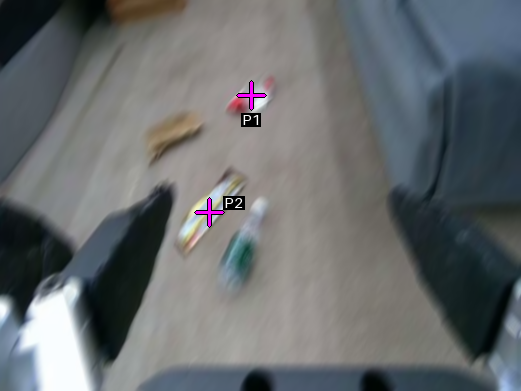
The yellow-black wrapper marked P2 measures 73 millimeters across.
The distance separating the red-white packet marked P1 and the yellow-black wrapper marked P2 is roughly 359 millimeters.
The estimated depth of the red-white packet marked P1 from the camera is 884 millimeters.
